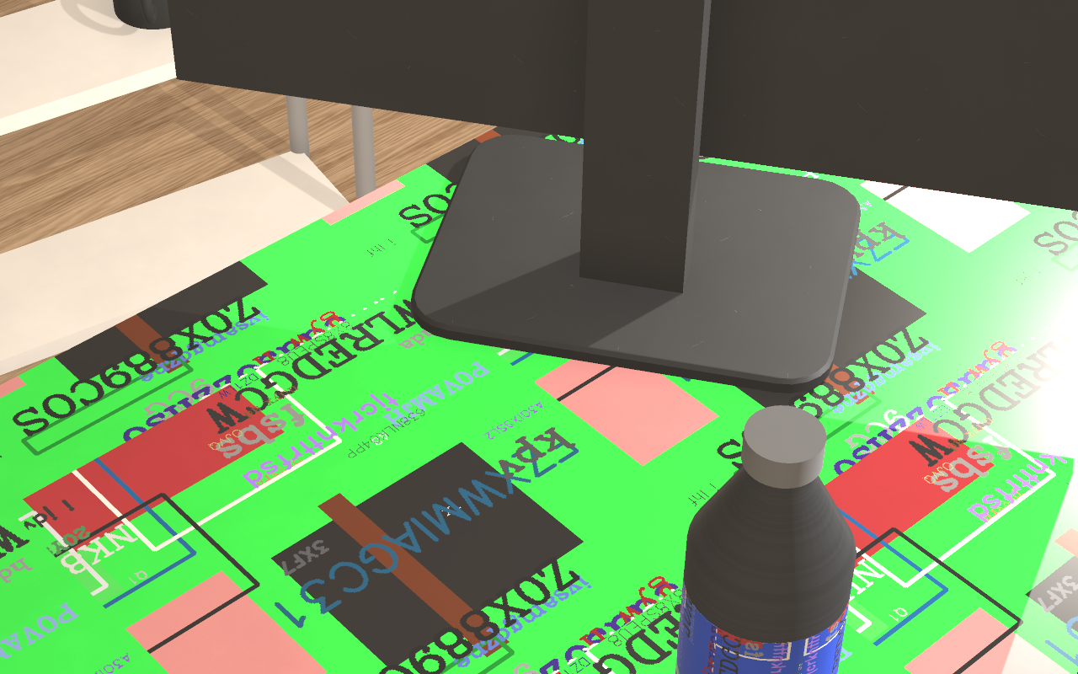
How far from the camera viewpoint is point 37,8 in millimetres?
2062

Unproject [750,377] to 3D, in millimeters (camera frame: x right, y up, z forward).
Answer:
(106, -20, 1087)

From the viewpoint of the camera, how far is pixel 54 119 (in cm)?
241.3

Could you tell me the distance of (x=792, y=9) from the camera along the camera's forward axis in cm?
103.6

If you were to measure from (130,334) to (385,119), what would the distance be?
132.4 cm

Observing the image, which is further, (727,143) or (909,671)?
(727,143)

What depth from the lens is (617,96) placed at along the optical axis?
106.0 cm

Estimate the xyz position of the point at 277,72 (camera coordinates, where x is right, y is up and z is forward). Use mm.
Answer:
(-136, 137, 1131)

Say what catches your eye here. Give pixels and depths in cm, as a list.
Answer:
- monitor [646, 139]: 107.3 cm

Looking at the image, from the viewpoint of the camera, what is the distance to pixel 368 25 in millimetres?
1098

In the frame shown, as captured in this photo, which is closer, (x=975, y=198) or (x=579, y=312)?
(x=579, y=312)

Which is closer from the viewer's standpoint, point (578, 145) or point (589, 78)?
point (589, 78)

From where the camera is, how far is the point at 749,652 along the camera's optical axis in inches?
32.50

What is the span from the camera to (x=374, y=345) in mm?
1114

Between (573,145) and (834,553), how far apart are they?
464 mm

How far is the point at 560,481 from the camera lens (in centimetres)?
104.4

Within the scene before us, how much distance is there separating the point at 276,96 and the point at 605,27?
4.781ft

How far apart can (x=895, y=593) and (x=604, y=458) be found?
0.512 ft
